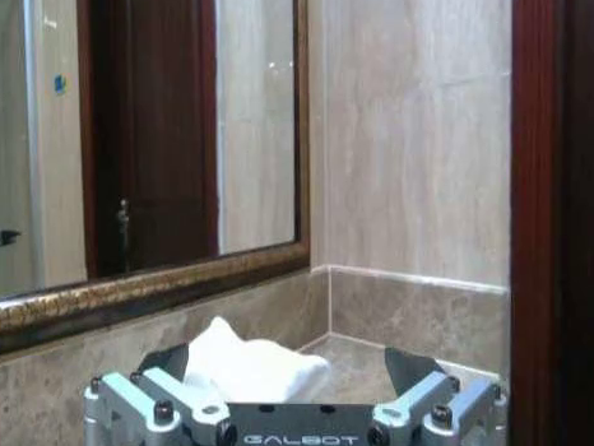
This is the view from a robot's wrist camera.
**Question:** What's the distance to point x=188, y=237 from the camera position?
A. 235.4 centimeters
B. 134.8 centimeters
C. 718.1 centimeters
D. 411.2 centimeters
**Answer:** B.

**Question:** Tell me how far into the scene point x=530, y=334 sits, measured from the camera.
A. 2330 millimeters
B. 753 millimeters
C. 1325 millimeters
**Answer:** B.

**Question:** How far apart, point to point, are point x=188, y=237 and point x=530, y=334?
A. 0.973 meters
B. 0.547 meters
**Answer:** A.

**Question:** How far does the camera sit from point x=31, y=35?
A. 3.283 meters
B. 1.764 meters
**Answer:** B.

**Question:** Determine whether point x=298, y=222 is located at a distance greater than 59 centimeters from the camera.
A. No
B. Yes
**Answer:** B.

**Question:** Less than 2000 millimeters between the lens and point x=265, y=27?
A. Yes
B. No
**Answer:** A.

